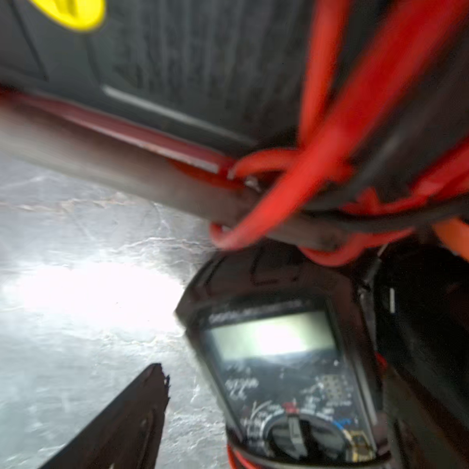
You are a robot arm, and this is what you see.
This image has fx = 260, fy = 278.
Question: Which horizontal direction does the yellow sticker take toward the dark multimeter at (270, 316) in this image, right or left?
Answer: right

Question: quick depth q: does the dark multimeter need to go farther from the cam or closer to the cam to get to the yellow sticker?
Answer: closer

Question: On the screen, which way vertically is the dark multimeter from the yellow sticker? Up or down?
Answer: down

